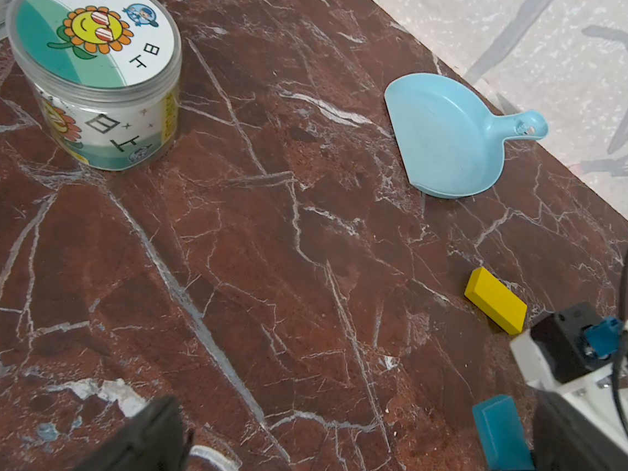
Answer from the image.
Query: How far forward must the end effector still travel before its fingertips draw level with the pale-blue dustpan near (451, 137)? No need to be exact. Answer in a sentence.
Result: The remaining forward travel before the fingers are even with the pale-blue dustpan near (451, 137) is 36 cm.
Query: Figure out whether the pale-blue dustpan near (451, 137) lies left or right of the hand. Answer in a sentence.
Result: Aligning the TCP with the pale-blue dustpan near (451, 137) requires a shift to the right.
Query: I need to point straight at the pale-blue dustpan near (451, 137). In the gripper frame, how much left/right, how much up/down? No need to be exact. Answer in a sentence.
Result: In the tool frame, pointing the fingers straight at the pale-blue dustpan near (451, 137) calls for a shift of 11 cm right and 5 cm down.
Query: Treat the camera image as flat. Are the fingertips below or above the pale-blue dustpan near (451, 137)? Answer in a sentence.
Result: In the camera image, the fingertips are below the pale-blue dustpan near (451, 137).
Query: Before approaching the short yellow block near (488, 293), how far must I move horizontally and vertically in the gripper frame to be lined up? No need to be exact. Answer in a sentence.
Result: The in-plane displacement from the gripper axis to the short yellow block near (488, 293) amounts to 13 cm right and 14 cm down.
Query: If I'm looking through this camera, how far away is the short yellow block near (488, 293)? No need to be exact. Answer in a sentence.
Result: The distance between the camera and the short yellow block near (488, 293) comes out to 35 cm.
